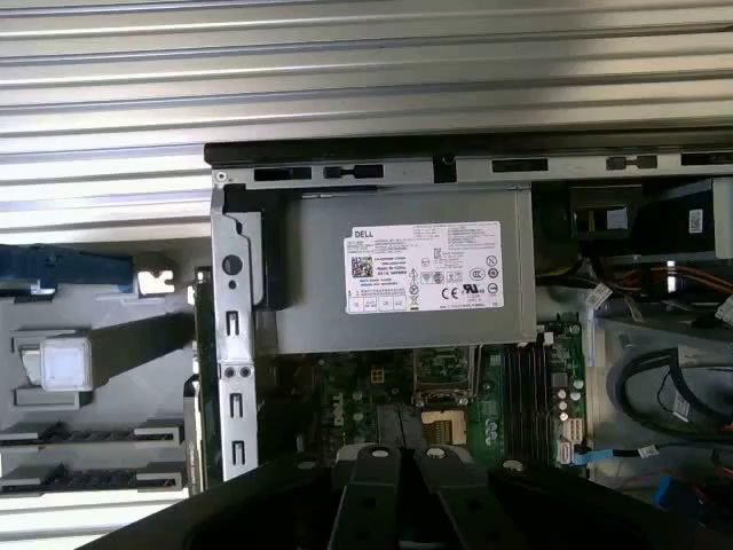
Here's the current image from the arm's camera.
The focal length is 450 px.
Q: Estimate the camera's range to the ram near <202, 356>. Roughly is fine.
A: ~30 cm
Q: Estimate the camera's range to point <442, 354>. Roughly is fine.
A: ~37 cm
Q: Estimate the camera's range to point <570, 382>. Roughly is fine.
A: ~37 cm
Q: Estimate the camera's range to point <672, 466>. Roughly is fine.
A: ~39 cm
Q: Estimate the camera's range to point <619, 456>. Roughly is fine.
A: ~37 cm
Q: Estimate the camera's range to point <384, 67>. Roughly is fine.
A: ~37 cm
Q: What distance is point <16, 110> from the camera at? Roughly is fine.
A: ~37 cm
Q: How far back from the lens is point <8, 188>? Roughly is fine.
A: ~38 cm
